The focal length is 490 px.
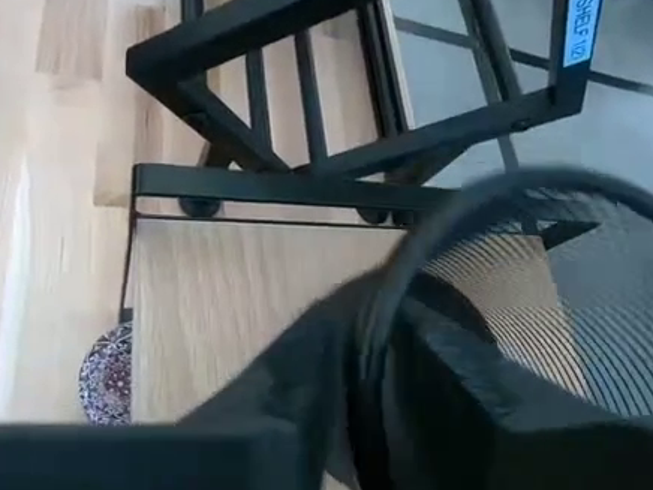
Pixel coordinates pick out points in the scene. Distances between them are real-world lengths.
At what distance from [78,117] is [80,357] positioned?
164mm

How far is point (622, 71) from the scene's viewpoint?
7.613ft

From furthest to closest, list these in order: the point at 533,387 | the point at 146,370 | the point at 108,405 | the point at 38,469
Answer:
the point at 108,405
the point at 146,370
the point at 533,387
the point at 38,469

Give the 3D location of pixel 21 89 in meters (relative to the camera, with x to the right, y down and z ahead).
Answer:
(-0.206, -0.105, 0.321)

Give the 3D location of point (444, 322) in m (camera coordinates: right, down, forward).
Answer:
(0.022, 0.014, 0.091)

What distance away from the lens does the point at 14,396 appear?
25.1cm

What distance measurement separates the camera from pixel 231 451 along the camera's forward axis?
3.4 centimetres

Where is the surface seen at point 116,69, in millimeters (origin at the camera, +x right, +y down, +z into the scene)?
(-156, -130, 354)

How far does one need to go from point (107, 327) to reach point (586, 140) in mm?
2154

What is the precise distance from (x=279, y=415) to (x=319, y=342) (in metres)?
0.02

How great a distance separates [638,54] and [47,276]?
293.0 cm

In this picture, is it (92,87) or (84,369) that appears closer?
(84,369)

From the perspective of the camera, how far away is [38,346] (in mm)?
265

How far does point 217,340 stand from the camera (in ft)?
0.51

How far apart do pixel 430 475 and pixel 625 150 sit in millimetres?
2410

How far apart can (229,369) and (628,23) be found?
310.9 cm

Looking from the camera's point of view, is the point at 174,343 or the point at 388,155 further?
the point at 388,155

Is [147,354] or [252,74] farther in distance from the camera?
[252,74]

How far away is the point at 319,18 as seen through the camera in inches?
7.51

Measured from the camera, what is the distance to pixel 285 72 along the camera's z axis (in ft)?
1.37

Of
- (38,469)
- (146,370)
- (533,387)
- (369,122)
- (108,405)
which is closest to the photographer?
(38,469)

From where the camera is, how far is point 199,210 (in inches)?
6.53

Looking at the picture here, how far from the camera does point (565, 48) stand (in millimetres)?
243
